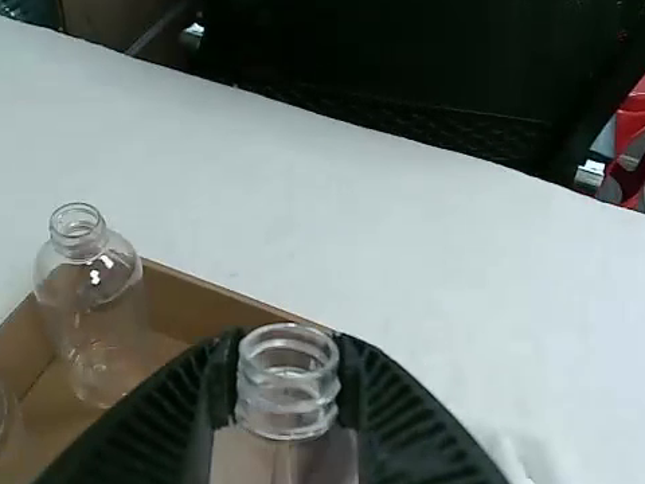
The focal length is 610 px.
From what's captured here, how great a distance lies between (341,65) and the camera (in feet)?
1.984

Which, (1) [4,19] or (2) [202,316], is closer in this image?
(2) [202,316]

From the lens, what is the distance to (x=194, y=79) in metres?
0.530

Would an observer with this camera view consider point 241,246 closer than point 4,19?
Yes

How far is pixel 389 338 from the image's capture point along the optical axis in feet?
1.154

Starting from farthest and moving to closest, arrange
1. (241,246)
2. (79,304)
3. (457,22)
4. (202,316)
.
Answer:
(457,22)
(241,246)
(202,316)
(79,304)

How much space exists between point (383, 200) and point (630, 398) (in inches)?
7.80

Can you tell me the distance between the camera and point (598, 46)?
533mm

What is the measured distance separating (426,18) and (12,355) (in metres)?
0.443

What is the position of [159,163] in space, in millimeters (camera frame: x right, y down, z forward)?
(-120, -58, 444)

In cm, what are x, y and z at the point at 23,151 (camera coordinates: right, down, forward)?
(-21.6, -6.6, 43.2)

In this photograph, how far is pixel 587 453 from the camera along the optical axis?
31.6 cm

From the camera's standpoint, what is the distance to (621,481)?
12.13 inches

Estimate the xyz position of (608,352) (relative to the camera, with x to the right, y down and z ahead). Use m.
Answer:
(0.166, 0.065, 0.367)

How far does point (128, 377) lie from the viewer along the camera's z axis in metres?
0.279

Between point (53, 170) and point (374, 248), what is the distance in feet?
0.760

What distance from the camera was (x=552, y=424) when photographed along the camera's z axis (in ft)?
1.069

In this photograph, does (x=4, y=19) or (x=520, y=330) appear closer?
(x=520, y=330)

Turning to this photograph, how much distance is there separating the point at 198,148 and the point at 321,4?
204mm

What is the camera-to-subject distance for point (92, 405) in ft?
0.949

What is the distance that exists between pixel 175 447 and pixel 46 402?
0.739 ft

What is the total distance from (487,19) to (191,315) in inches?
15.32

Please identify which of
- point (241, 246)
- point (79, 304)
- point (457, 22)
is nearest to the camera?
point (79, 304)
